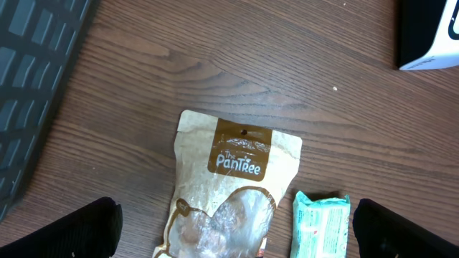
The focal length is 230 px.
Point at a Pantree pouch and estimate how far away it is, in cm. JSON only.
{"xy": [238, 158], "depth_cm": 27.0}
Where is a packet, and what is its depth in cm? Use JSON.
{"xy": [320, 216], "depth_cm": 28.9}
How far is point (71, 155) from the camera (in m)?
0.274
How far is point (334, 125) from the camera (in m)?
0.314
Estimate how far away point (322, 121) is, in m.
0.312
